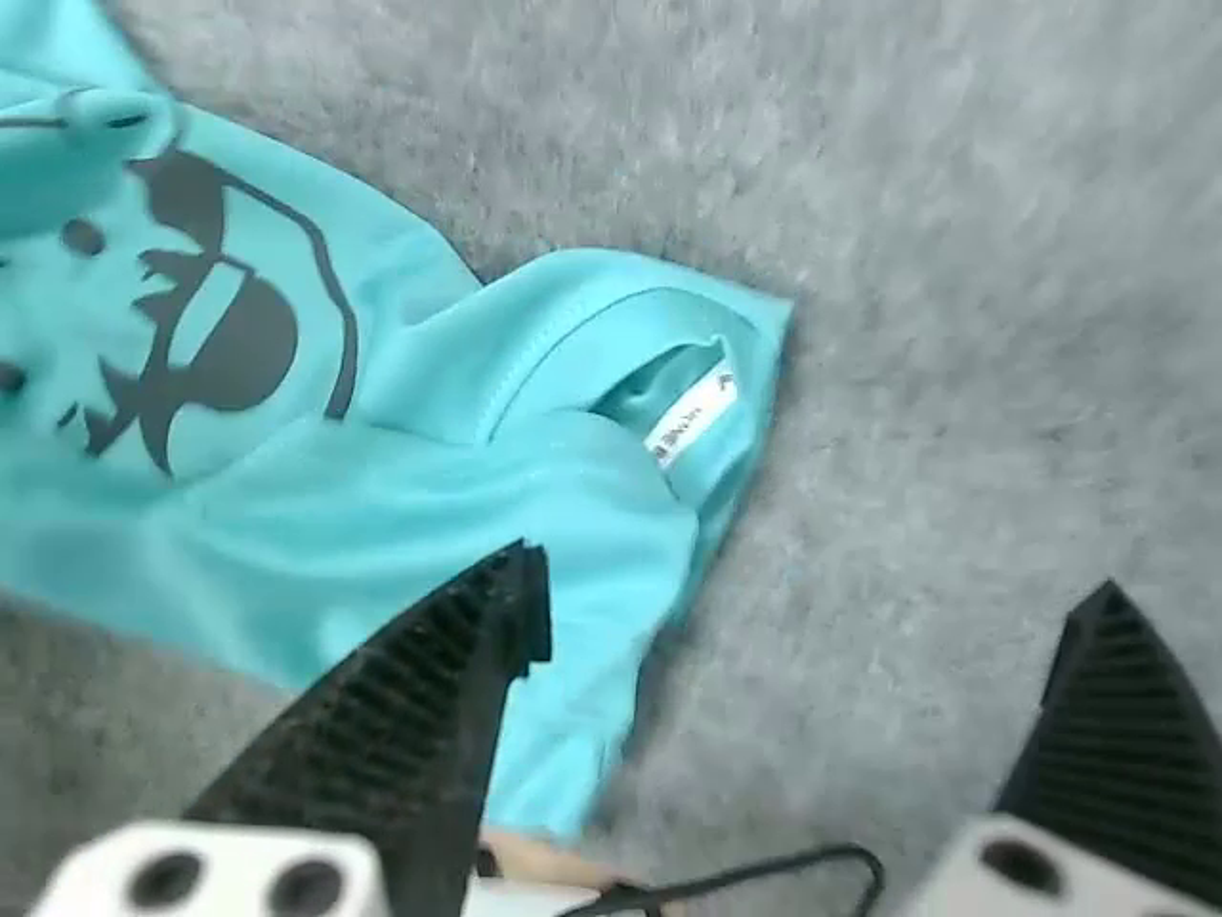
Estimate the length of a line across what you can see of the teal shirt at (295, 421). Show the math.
Real size ~ 13.7 cm
Opposite edges: (196, 652), (391, 201)
Size in pixels = sqrt((391 - 196)**2 + (652 - 201)**2) = 491 px
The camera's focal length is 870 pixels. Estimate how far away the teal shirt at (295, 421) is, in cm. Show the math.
Depth = focal length * real size / size in pixels = 870 * 13.7 / 491 = 24.3 cm
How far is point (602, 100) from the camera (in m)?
0.224
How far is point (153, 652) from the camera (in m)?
0.258
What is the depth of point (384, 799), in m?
0.084
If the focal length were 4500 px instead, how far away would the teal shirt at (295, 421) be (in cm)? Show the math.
Depth = focal length * real size / size in pixels = 4500 * 13.7 / 491 = 125.6 cm
